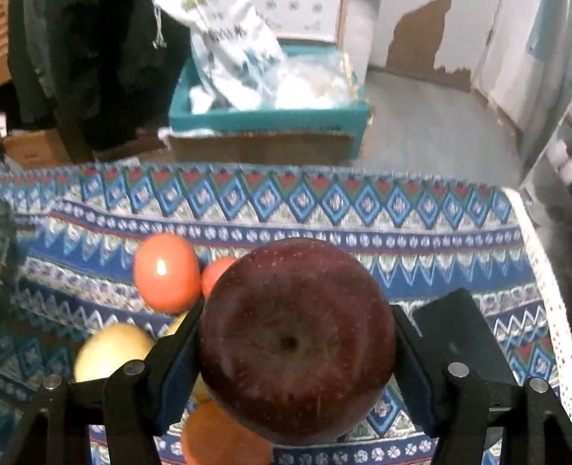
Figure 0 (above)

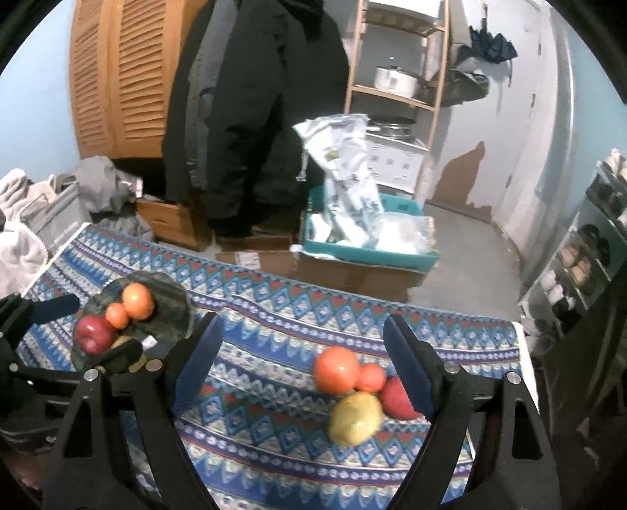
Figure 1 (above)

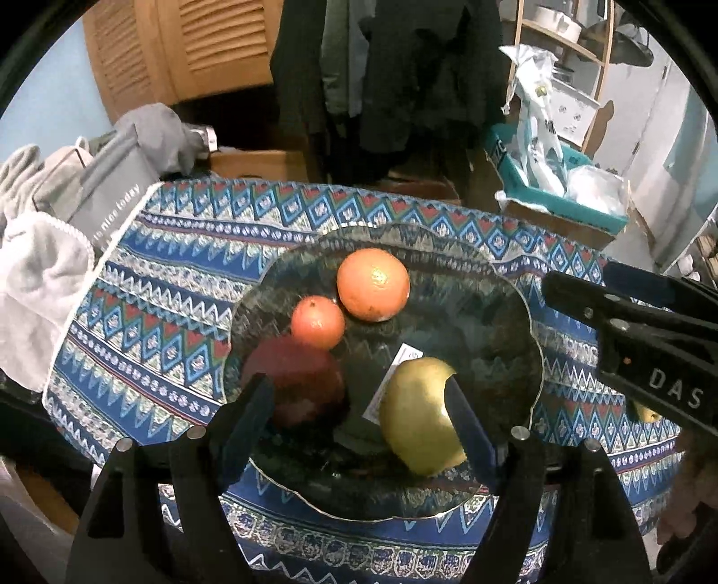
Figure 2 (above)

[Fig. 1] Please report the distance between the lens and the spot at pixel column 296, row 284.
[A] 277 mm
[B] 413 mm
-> B
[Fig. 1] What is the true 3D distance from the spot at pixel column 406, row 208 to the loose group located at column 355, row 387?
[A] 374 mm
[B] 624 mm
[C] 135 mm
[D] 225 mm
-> B
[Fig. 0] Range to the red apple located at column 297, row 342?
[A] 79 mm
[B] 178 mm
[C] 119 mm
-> A
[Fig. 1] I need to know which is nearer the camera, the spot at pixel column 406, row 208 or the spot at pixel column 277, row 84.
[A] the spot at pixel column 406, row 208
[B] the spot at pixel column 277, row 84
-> B
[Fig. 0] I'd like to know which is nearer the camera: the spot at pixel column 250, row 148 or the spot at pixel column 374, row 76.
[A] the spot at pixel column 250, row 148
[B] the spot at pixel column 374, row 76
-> A
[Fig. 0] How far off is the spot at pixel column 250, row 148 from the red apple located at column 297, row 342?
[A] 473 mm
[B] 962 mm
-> A
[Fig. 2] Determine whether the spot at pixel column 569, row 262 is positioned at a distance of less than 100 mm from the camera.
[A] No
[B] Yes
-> A
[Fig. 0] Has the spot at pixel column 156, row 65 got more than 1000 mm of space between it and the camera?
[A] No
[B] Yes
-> A
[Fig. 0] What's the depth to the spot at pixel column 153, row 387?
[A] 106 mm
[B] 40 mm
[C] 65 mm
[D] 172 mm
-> C
